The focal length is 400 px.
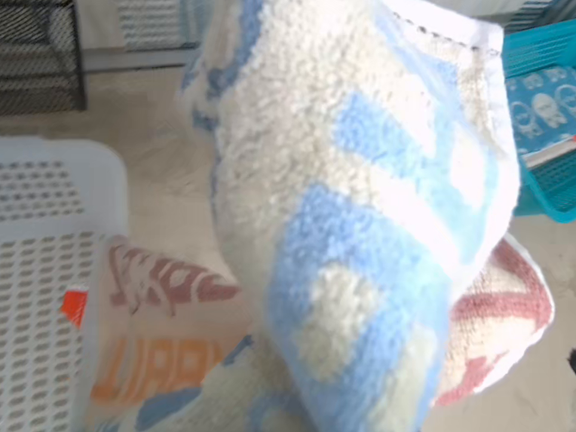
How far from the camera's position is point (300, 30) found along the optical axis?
0.064m

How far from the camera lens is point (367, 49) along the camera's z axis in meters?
0.070

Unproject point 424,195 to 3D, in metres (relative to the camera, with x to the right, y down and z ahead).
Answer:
(0.027, -0.004, 0.074)

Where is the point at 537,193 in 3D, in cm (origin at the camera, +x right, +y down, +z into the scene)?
(31.3, -2.5, 45.1)

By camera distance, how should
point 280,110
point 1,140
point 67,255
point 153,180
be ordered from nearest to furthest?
point 280,110 → point 1,140 → point 67,255 → point 153,180

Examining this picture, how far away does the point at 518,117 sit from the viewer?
1.909 ft

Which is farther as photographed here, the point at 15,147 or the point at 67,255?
the point at 67,255

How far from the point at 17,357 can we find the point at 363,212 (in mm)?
456

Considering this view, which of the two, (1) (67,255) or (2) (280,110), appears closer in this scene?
(2) (280,110)

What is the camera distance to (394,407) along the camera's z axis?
2.56 inches

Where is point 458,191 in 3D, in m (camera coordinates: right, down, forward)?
(0.036, -0.005, 0.079)

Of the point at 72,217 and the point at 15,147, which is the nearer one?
the point at 15,147

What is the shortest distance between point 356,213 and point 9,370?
0.458m

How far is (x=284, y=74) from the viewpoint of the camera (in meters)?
0.066

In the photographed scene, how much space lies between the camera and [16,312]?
44.8cm

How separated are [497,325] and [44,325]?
17.05 inches

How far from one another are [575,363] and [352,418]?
0.128m

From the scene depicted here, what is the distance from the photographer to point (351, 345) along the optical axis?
66mm

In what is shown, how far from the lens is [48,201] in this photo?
45.0cm

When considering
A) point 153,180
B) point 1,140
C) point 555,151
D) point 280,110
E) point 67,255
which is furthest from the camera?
point 555,151

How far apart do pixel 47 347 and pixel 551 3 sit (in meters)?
0.898

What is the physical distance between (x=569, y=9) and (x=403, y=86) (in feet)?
2.769

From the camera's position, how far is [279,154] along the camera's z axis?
0.070 metres
